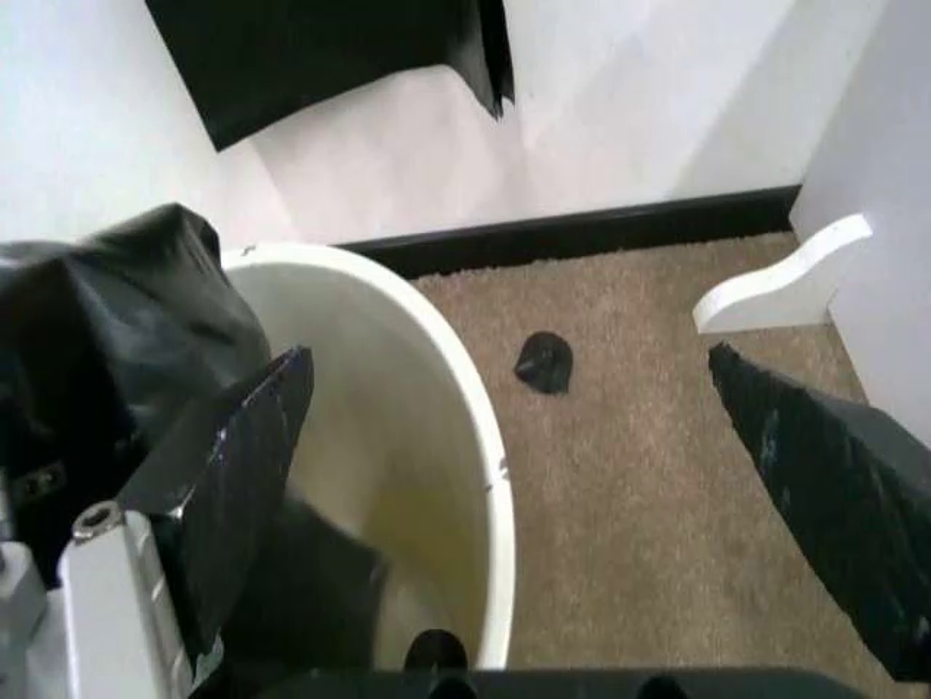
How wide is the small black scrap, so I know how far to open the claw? The small black scrap has a width of 6.2 cm.
